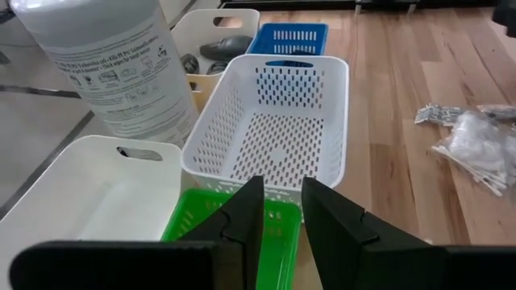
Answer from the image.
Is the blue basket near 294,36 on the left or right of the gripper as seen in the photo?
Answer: Right.
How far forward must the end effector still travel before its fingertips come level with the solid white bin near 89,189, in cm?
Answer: 17.5 cm.
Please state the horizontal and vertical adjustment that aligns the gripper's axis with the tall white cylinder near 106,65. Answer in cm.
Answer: 13.8 cm to the left and 4.6 cm up.
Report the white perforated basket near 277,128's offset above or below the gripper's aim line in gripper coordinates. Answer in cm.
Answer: 4.6 cm down.
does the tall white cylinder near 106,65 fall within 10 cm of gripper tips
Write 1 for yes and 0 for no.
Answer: 0
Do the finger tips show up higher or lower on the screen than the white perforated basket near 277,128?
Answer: Lower.
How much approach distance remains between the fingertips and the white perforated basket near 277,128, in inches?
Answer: 10.4 in.
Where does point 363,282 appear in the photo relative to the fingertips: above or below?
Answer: Below.
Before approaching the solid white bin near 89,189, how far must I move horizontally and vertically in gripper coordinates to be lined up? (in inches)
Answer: 8.4 in to the left and 3.8 in down.
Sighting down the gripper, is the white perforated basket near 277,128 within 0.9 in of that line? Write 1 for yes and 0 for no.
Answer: 0
